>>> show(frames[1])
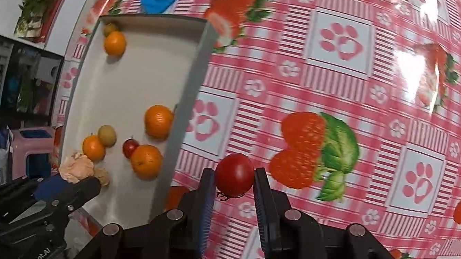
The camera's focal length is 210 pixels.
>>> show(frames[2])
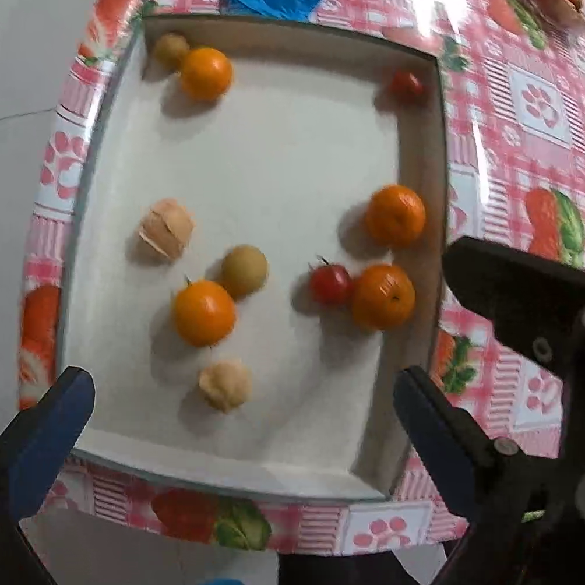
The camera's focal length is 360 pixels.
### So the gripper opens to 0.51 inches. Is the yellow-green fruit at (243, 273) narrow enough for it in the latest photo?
Nope.

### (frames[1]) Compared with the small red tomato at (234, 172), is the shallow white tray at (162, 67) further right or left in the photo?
left

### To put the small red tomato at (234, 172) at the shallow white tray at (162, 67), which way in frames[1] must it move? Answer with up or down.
up

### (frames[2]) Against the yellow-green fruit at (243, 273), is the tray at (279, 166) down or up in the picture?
up

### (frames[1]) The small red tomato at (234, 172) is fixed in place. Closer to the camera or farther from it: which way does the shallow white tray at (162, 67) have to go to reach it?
closer

